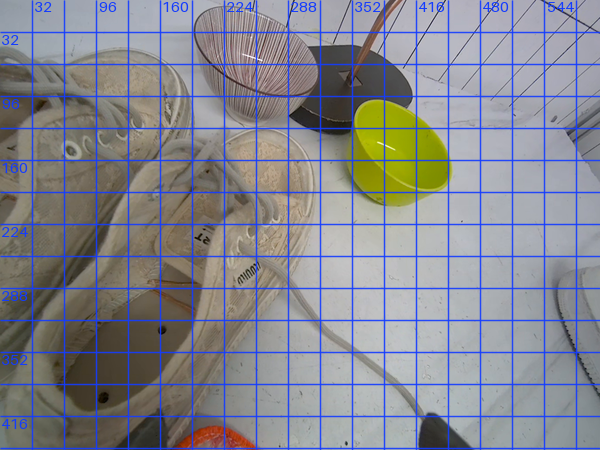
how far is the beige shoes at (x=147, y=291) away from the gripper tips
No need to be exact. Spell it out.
eleven centimetres
